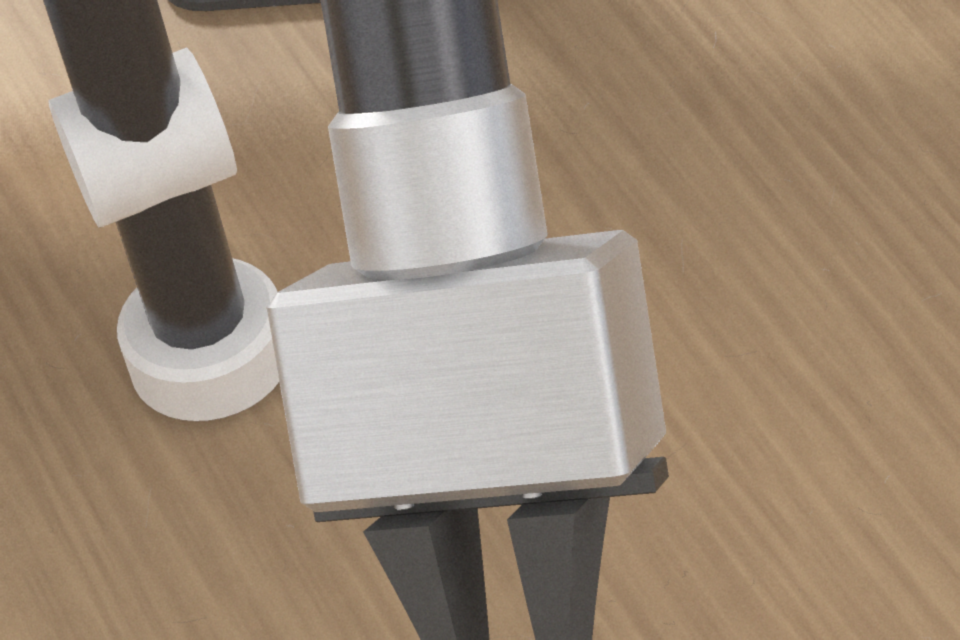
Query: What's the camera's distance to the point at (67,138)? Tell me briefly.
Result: The depth is 112.2 cm.
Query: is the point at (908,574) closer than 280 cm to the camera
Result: yes
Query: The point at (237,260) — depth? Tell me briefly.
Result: 125.6 cm from the camera.
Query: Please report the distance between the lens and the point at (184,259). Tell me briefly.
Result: Roughly 117.9 cm.
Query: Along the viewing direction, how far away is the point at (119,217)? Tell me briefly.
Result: Approximately 114.6 cm.
